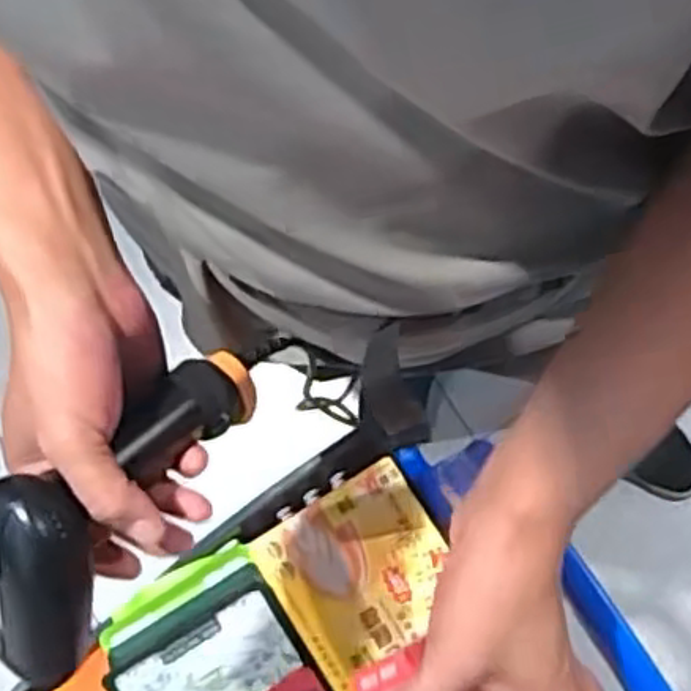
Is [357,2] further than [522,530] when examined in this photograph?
No

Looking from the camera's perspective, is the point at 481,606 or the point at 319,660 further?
the point at 319,660

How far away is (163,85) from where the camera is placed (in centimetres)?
32.5

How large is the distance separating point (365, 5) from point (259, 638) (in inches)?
22.38

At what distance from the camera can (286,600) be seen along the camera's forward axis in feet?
2.455

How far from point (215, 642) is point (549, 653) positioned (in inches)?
14.23

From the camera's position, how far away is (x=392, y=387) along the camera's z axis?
48.2cm

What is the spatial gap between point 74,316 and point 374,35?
0.676 feet

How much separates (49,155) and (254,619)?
1.374ft

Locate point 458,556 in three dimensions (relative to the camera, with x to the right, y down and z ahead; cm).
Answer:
(5.1, 9.5, 43.7)

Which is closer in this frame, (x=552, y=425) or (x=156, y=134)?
(x=156, y=134)

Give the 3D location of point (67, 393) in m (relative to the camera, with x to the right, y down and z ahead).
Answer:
(-0.118, 0.021, 0.422)

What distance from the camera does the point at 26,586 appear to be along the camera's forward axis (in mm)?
430

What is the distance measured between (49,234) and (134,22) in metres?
0.158

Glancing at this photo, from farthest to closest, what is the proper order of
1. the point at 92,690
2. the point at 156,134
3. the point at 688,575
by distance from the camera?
1. the point at 688,575
2. the point at 92,690
3. the point at 156,134

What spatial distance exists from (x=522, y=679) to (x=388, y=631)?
32.0cm

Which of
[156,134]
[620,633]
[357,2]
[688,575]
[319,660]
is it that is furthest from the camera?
[688,575]

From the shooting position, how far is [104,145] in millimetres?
430

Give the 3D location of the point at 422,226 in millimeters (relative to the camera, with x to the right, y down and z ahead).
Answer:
(31, -48, 395)

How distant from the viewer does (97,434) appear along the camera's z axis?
0.425m

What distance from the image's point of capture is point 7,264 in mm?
432

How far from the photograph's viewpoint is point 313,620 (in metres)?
0.744

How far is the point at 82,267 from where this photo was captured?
0.438 metres
